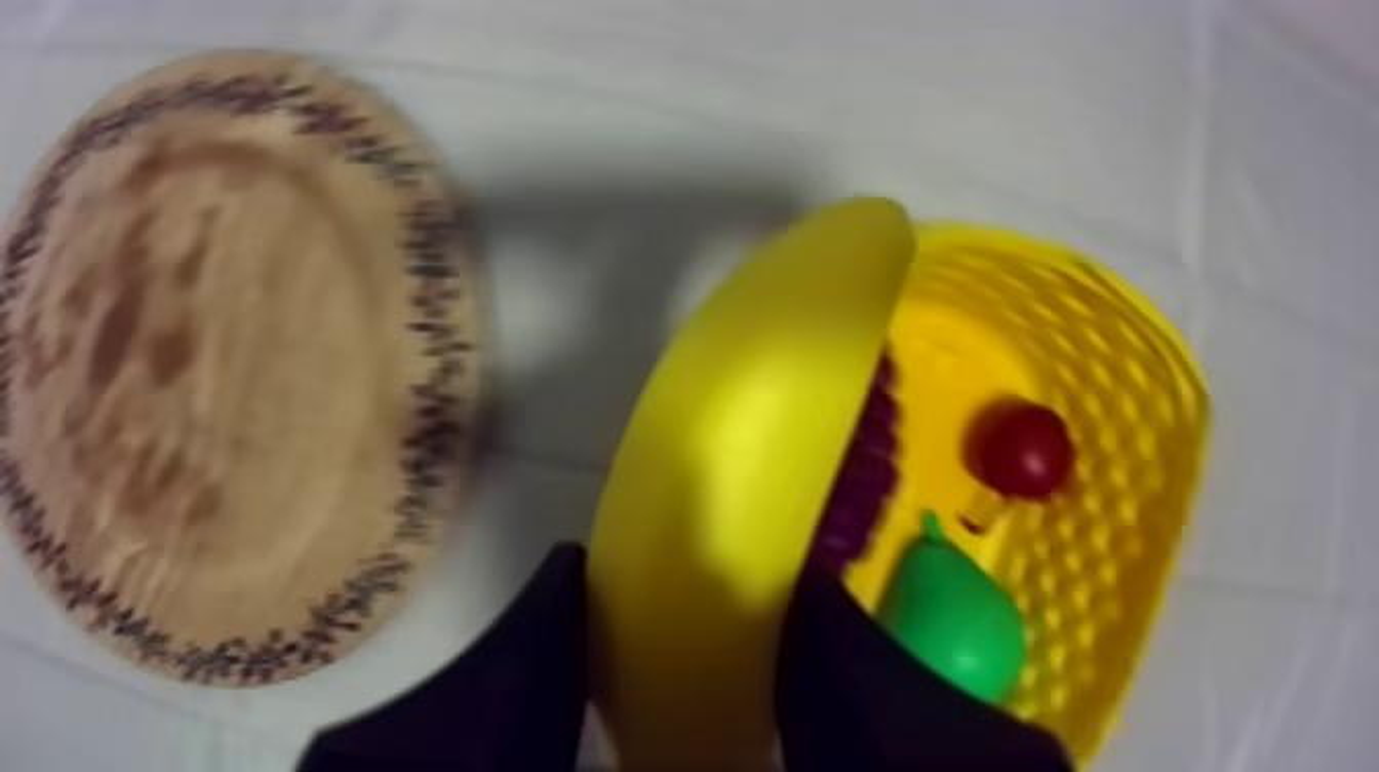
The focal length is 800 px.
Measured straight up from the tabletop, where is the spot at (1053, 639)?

4.8 centimetres

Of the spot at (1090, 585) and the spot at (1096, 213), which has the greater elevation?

The spot at (1090, 585)

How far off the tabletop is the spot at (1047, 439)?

4.1 centimetres

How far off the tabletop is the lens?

34.5 centimetres

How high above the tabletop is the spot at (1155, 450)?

7.2 centimetres

